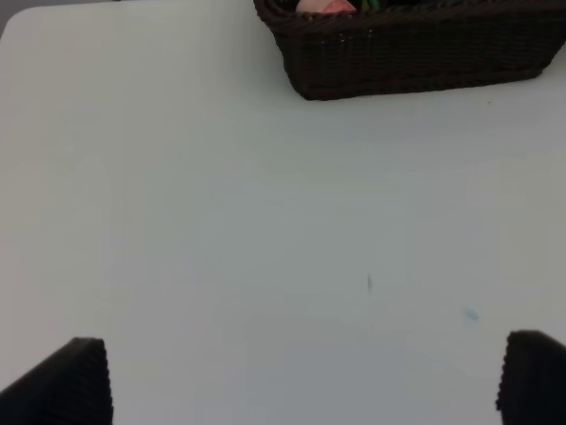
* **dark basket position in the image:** (416, 46)
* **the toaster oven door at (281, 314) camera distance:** not visible
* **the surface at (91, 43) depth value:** 58.0 cm
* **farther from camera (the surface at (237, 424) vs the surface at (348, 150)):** the surface at (348, 150)
